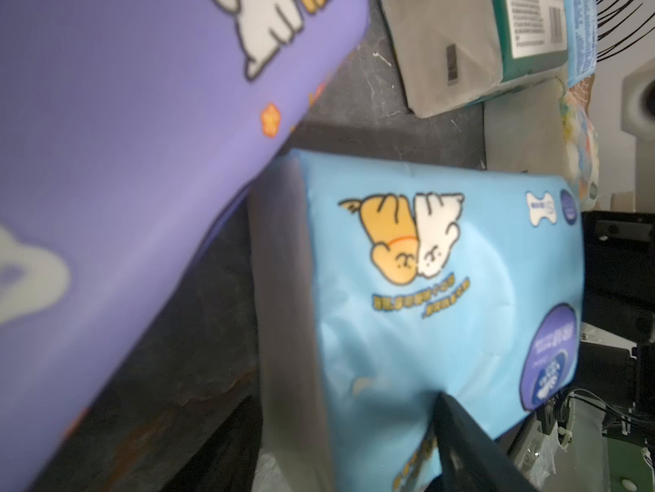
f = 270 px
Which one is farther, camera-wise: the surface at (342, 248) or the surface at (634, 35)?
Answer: The surface at (634, 35), I'd say.
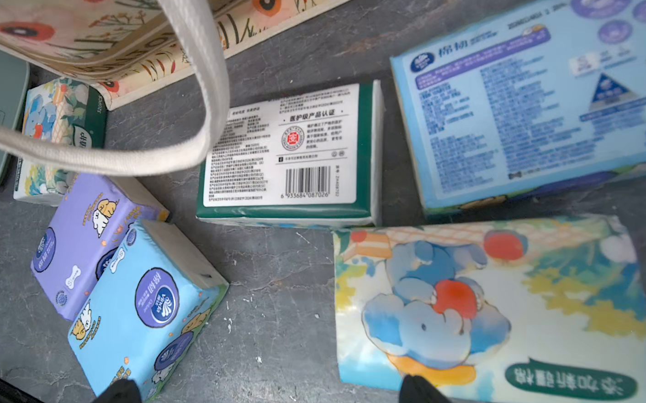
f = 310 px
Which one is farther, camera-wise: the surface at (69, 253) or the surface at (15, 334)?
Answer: The surface at (15, 334), I'd say.
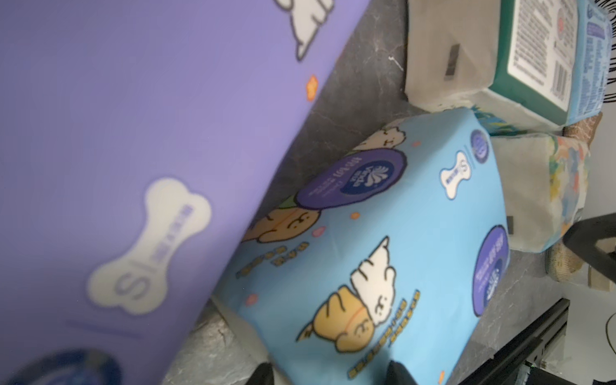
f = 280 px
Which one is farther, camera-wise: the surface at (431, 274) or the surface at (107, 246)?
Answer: The surface at (431, 274), I'd say.
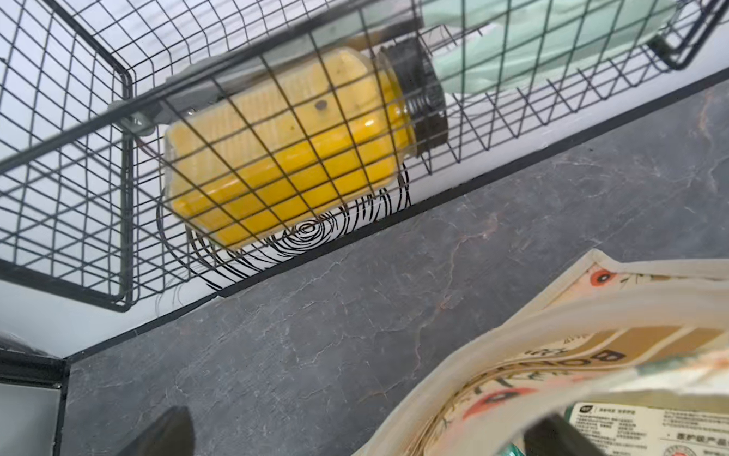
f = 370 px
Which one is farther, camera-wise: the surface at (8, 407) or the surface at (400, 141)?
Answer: The surface at (8, 407), I'd say.
